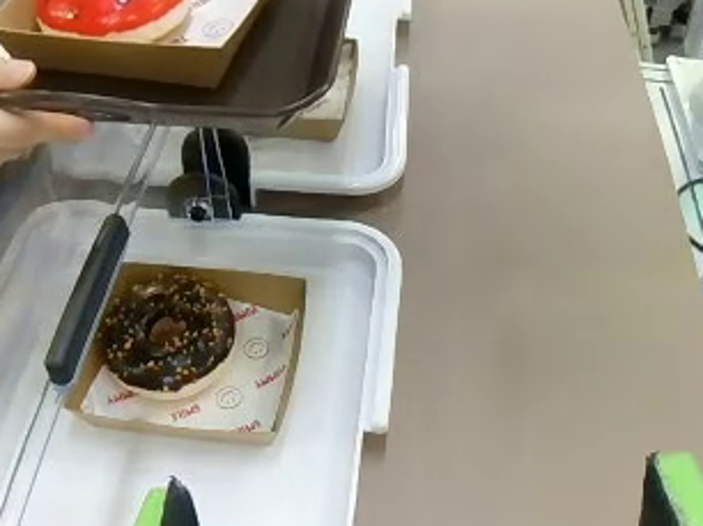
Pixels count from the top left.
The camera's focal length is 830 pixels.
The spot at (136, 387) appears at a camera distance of 0.532 m.
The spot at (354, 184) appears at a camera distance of 0.726 m.
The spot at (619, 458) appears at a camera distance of 0.562 m.
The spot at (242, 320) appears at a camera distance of 0.600 m.
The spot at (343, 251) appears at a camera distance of 0.671 m.
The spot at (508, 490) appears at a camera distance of 0.539 m.
